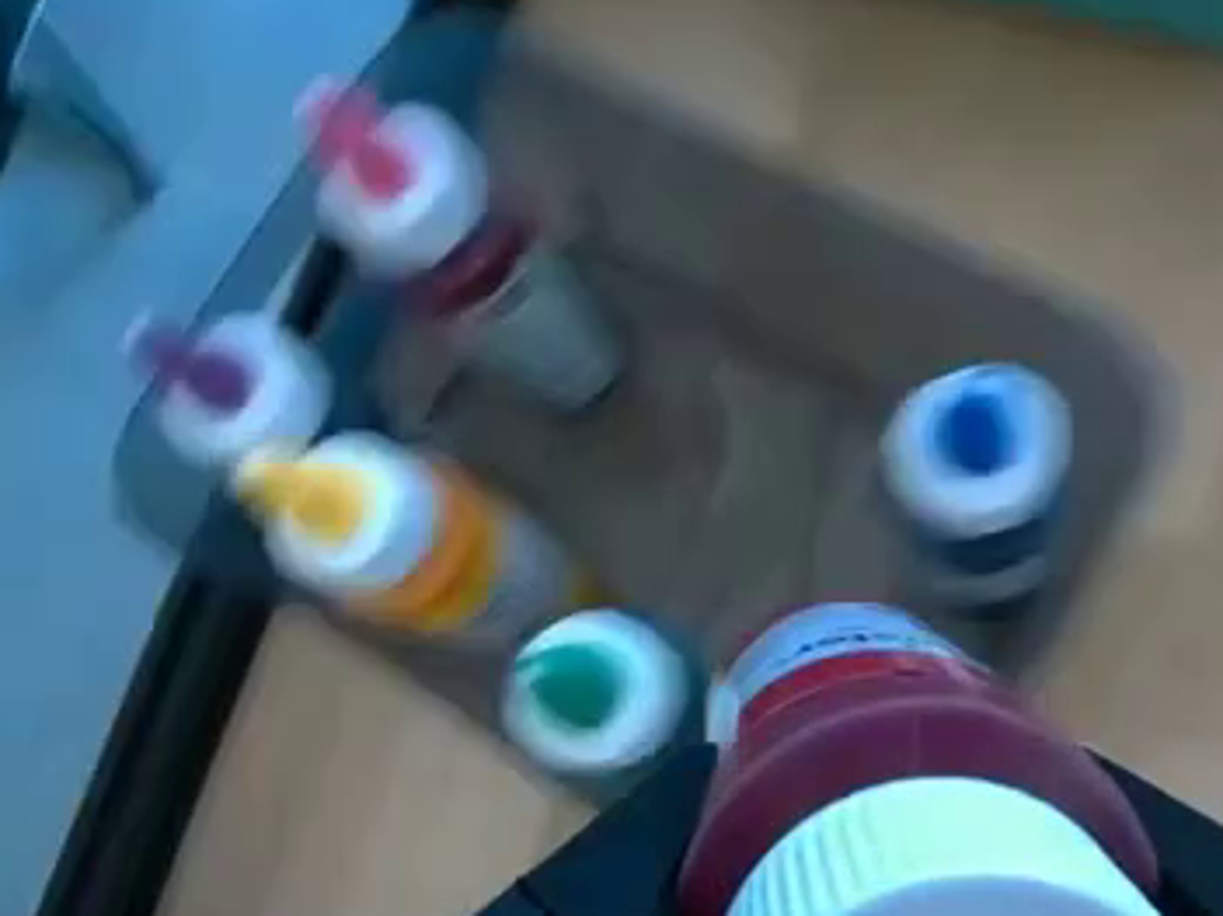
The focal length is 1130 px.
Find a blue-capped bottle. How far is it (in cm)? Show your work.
Position in the image: (980, 426)
Opposite edges: (886, 487), (1064, 487)
Apparent span = 1064 - 886 = 178 px
True span: about 3.1 cm
Depth = focal length * true span / apparent span = 1130 * 3.1 / 178 = 19.7 cm
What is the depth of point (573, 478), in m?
0.314
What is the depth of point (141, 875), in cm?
30.3
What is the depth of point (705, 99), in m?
0.329
